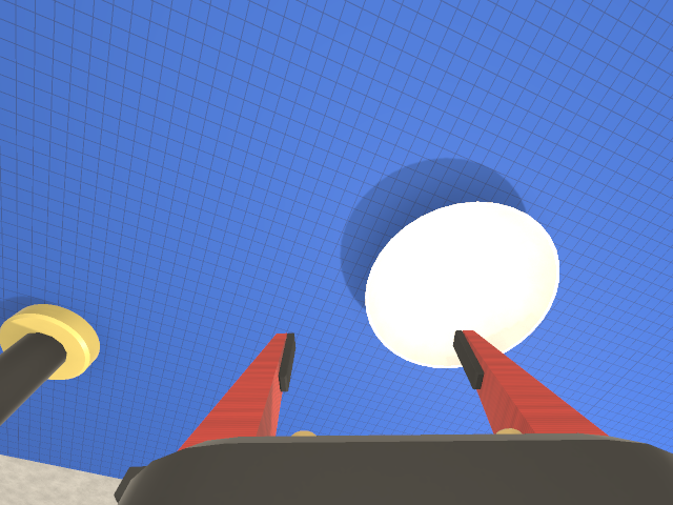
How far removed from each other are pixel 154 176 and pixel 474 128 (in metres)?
0.284

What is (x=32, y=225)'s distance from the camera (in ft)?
1.019

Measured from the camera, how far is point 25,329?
336 mm

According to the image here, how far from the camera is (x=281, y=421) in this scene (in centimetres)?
42.7

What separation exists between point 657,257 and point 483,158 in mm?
222

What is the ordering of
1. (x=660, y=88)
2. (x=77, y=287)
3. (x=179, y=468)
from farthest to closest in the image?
(x=77, y=287) → (x=660, y=88) → (x=179, y=468)

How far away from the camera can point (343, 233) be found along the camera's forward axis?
31.9 centimetres

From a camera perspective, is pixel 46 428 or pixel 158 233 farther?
pixel 46 428

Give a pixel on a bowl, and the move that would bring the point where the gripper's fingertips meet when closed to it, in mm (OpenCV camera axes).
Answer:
(462, 281), offset (117, 1, 231)

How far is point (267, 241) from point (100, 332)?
0.730 feet

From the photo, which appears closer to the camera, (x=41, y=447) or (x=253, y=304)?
(x=253, y=304)

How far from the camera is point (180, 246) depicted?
322mm

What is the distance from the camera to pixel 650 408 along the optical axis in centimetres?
42.9

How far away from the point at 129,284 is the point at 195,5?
260 millimetres

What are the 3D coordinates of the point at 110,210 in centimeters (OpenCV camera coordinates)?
(-21.0, -3.9, 30.6)

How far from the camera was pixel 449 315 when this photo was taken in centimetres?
35.6

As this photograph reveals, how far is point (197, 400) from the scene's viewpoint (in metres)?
0.409

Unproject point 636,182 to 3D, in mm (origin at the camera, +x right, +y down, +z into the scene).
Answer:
(277, -65, 303)
